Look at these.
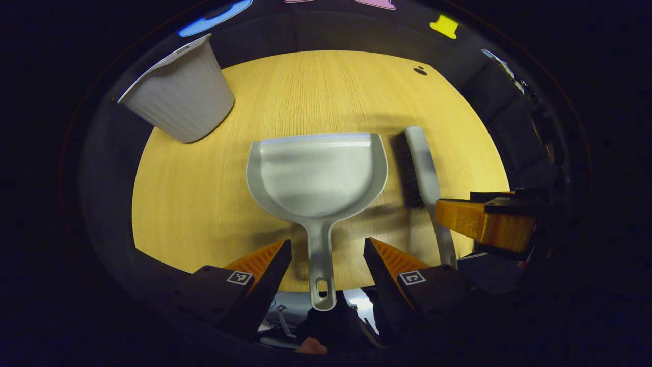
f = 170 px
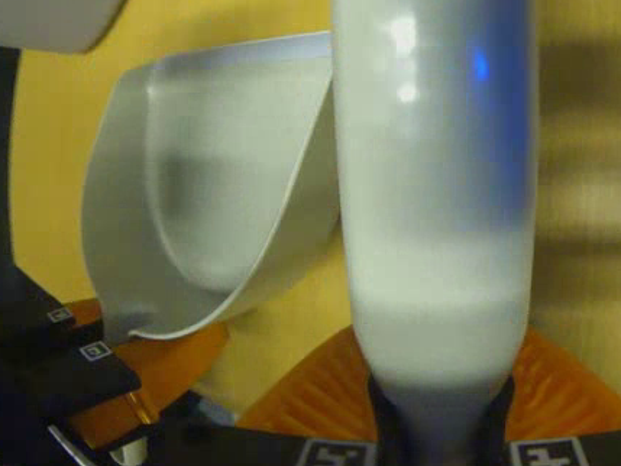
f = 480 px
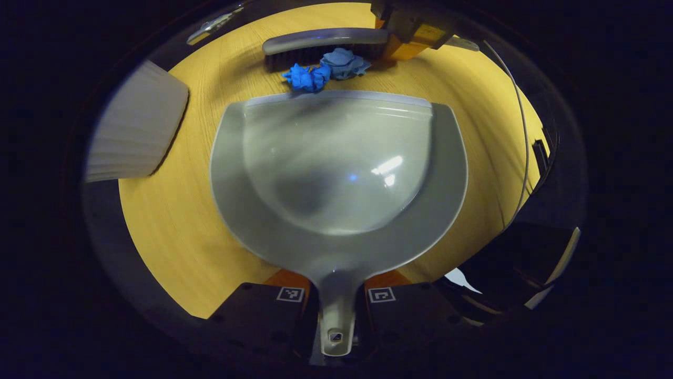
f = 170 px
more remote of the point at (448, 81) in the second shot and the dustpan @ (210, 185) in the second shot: the dustpan @ (210, 185) in the second shot
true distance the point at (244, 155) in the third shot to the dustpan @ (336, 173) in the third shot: 8 cm
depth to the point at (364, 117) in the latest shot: 13 cm
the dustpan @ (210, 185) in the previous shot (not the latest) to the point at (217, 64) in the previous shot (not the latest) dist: 8 cm
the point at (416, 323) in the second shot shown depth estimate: 9 cm
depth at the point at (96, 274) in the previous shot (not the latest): 27 cm
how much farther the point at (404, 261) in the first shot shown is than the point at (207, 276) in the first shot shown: 3 cm
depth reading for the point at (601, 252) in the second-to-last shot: 16 cm
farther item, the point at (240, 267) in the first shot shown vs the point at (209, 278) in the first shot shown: the point at (240, 267) in the first shot shown
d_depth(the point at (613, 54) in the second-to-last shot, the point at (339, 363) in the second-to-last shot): 3 cm
